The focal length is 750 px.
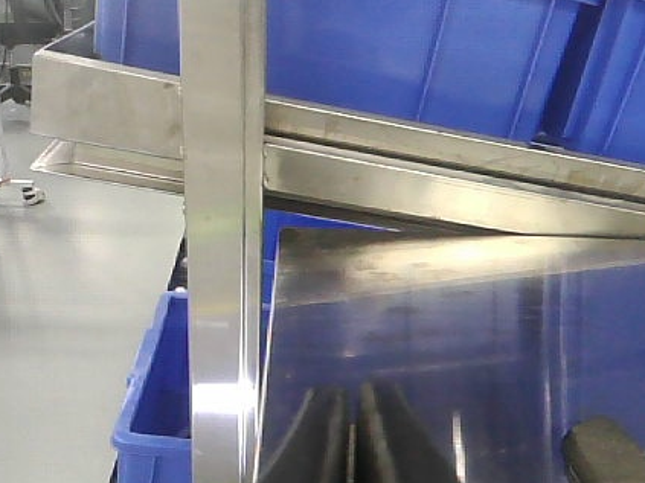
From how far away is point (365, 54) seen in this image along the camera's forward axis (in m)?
0.720

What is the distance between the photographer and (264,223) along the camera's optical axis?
654 mm

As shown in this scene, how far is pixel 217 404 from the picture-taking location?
70.5 cm

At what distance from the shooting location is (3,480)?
58.68 inches

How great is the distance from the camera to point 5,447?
5.199 feet

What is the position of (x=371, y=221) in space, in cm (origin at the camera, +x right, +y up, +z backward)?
(4.3, 1.7, -65.8)

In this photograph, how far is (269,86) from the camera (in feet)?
2.384

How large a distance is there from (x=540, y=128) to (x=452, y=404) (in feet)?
1.445

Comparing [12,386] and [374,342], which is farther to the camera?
[12,386]

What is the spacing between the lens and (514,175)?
0.689 m

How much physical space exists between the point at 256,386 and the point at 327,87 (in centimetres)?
29.1

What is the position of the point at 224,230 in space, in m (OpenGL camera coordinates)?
(-0.082, 0.009, -0.639)

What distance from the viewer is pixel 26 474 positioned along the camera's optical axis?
151.1 centimetres

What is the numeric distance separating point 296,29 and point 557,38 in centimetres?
25.0

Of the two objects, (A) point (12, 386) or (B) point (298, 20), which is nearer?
(B) point (298, 20)

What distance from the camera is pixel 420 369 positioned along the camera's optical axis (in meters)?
0.447

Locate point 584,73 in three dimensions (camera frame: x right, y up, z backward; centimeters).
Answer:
(25.4, 16.2, -72.6)

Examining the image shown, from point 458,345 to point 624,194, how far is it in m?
0.319

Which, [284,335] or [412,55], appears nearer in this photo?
[284,335]

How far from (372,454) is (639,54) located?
700 mm

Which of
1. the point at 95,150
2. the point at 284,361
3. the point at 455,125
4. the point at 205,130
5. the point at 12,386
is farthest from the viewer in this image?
the point at 12,386

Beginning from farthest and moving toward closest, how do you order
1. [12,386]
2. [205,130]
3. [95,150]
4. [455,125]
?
[12,386] → [455,125] → [95,150] → [205,130]

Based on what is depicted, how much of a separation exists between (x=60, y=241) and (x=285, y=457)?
2582 millimetres
